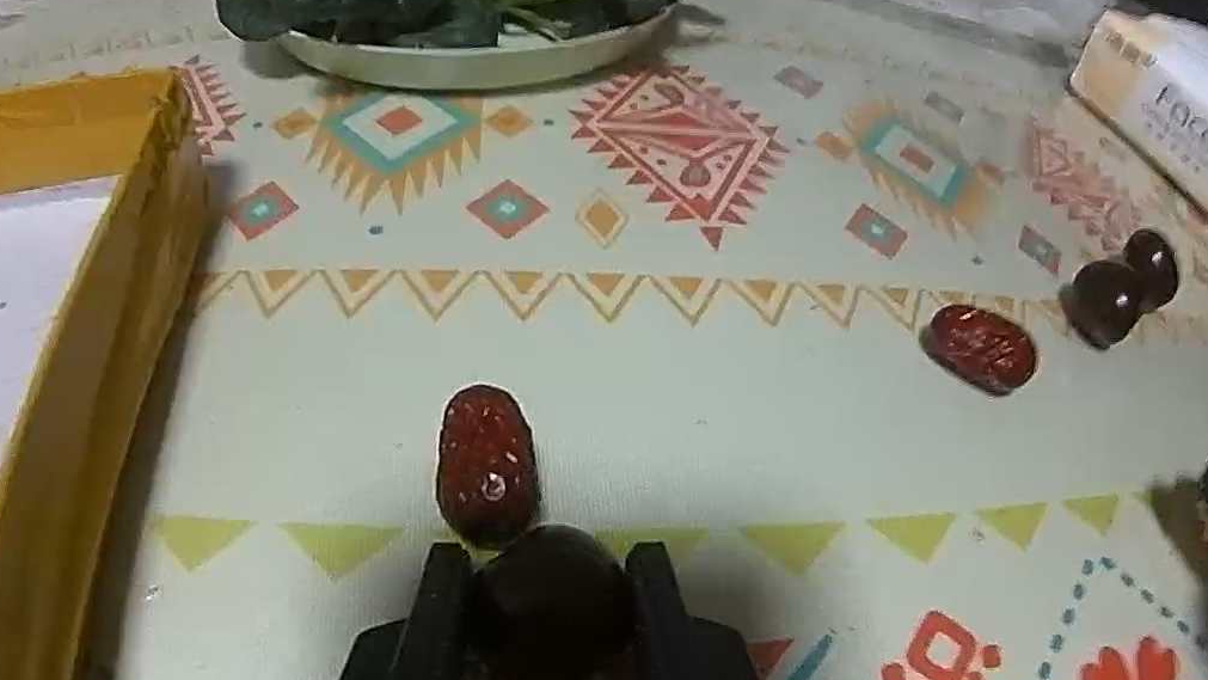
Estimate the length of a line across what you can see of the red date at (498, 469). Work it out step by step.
True size ≈ 1.9 cm
Endpoints: (435, 469), (538, 469)
Size in the image = 538 − 435 = 103 px
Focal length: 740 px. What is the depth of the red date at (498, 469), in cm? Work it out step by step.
Depth = focal length × true size / size in the image = 740 × 1.9 / 103 = 13.7 cm
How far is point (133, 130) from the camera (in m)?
0.176
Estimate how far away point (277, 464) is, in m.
0.147
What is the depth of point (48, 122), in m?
0.169
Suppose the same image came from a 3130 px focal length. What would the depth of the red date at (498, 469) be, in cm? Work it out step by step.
Depth = focal length × true size / size in the image = 3130 × 1.9 / 103 = 57.7 cm
